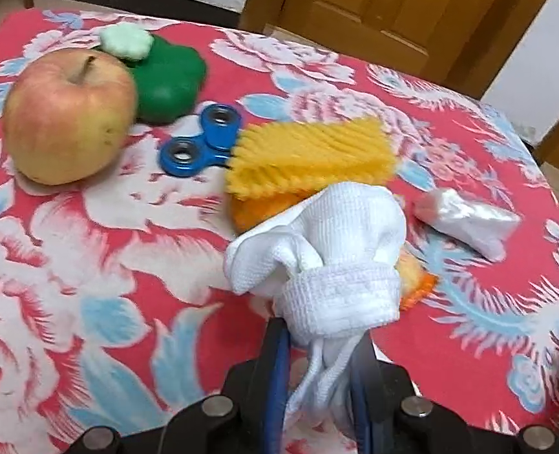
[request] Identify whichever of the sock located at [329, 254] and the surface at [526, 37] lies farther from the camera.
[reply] the surface at [526, 37]
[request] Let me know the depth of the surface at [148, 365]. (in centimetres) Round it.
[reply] 16 cm
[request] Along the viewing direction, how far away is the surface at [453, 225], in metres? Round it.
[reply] 0.23 m
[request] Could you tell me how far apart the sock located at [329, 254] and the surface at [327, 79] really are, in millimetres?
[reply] 268 mm
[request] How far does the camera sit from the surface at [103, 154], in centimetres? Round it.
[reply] 18 cm
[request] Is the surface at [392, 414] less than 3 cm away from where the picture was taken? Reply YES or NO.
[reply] NO
